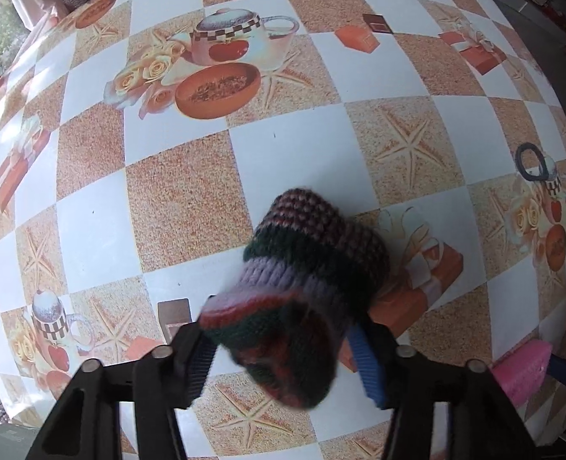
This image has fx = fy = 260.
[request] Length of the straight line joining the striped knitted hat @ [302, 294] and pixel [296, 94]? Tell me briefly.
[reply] Measured in 3D, the distance from the striped knitted hat @ [302, 294] to pixel [296, 94] is 10.7 centimetres.
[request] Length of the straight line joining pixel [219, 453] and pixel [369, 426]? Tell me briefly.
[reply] Measured in 3D, the distance from pixel [219, 453] to pixel [369, 426] is 9.4 centimetres.
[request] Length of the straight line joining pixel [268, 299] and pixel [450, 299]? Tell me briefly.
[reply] Measured in 3D, the distance from pixel [268, 299] to pixel [450, 299] is 10.9 centimetres.
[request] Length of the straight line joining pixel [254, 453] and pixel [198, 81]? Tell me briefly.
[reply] Measured in 3D, the distance from pixel [254, 453] to pixel [198, 81] is 22.7 centimetres.
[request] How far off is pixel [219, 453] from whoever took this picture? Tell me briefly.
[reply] The z-distance from the camera to pixel [219, 453] is 11.1 centimetres.
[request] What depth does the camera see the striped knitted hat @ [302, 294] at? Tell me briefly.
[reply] The striped knitted hat @ [302, 294] sits 8.9 centimetres from the camera.
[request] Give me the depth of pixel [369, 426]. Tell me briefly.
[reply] The distance from the camera to pixel [369, 426] is 11.4 centimetres.
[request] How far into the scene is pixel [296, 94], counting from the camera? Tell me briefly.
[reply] The z-distance from the camera to pixel [296, 94] is 13.1 centimetres.
